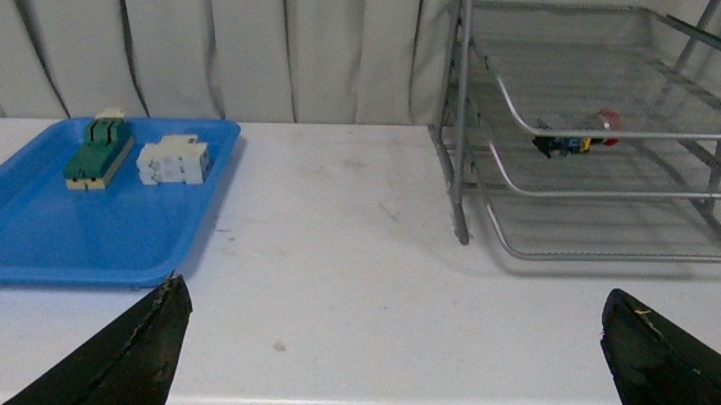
Q1. What is the distance between the camera and the rack, in centimetres? Answer in JSON.
A1. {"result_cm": 68}

Q2. Looking at the white component at x=178, y=159, how wide is it, in centimetres? Answer in JSON.
A2. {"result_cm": 8}

Q3. Measured side to side, is the green terminal block larger than 9 cm? Answer in JSON.
A3. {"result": false}

